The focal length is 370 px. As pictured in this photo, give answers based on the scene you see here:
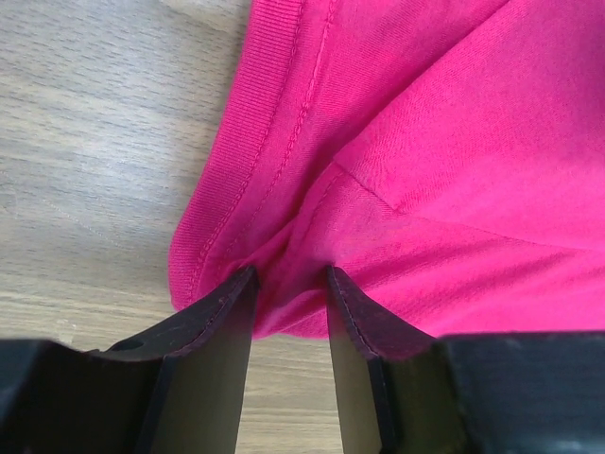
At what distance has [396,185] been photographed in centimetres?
12.7

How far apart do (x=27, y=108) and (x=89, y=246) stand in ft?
0.16

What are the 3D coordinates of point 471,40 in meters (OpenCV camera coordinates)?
(0.053, -0.061, 0.116)

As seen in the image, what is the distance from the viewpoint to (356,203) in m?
0.13

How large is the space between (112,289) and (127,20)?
97mm

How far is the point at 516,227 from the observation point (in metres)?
0.16

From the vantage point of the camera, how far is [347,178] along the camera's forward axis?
0.407 feet

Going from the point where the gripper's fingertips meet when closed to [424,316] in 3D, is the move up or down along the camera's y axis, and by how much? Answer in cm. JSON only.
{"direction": "down", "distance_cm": 2.2}

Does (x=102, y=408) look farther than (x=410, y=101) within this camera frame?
No

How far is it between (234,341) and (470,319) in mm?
124

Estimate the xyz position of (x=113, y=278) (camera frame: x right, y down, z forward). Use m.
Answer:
(-0.075, 0.018, 0.145)

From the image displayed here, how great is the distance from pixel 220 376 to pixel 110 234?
0.08 m

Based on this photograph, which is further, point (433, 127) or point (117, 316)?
point (117, 316)

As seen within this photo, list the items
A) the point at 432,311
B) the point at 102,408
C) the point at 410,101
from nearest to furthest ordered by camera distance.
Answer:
1. the point at 102,408
2. the point at 410,101
3. the point at 432,311

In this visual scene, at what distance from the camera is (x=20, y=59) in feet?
0.35

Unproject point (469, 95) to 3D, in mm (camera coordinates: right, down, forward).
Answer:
(55, -46, 124)

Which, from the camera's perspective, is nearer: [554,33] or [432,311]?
[554,33]

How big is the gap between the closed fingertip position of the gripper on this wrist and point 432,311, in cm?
7.0

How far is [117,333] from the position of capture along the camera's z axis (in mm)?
156

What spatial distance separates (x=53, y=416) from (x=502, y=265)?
17.2cm

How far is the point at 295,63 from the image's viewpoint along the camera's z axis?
11.7cm

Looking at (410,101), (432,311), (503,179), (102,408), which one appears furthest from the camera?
(432,311)

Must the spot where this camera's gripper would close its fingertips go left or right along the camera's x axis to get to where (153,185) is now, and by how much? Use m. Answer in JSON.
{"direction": "left", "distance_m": 0.048}

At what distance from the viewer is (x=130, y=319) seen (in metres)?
0.15

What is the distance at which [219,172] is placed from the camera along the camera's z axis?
0.13 m

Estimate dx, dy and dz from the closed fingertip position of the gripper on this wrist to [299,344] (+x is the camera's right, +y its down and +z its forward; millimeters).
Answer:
(3, 38, 28)

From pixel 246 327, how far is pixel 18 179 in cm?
9.1
